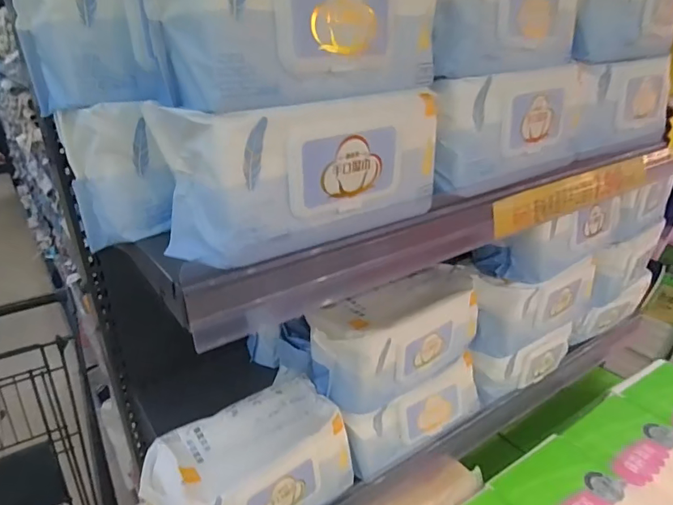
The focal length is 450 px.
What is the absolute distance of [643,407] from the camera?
0.728 metres

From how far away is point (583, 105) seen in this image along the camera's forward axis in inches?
19.80

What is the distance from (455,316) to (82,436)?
34.99 inches

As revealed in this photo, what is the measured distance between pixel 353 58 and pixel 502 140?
0.592ft

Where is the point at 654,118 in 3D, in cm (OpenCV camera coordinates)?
(36.8, -15.4, 59.4)

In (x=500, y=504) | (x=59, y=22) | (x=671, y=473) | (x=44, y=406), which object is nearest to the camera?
(x=59, y=22)

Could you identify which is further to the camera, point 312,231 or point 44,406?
point 44,406

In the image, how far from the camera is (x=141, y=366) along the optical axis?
651 mm

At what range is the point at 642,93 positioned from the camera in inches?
22.08

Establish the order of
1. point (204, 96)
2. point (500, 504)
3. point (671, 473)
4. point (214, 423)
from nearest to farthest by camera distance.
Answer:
1. point (204, 96)
2. point (214, 423)
3. point (500, 504)
4. point (671, 473)

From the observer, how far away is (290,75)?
28.5 cm

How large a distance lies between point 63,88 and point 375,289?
39.5 centimetres

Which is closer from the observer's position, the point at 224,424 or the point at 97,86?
the point at 97,86

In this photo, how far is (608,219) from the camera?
0.640 metres

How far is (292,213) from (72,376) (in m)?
0.896

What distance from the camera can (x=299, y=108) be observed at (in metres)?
0.291

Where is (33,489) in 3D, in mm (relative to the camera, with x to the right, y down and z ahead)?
(-672, 525, 875)

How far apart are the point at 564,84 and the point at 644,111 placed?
0.174m

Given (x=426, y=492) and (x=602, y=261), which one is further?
(x=602, y=261)

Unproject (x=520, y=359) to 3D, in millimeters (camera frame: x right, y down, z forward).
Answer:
(241, 145, 622)

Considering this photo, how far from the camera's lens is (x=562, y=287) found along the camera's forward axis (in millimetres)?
607

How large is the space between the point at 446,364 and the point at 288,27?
425 millimetres

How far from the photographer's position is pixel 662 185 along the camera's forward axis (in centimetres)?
72.7
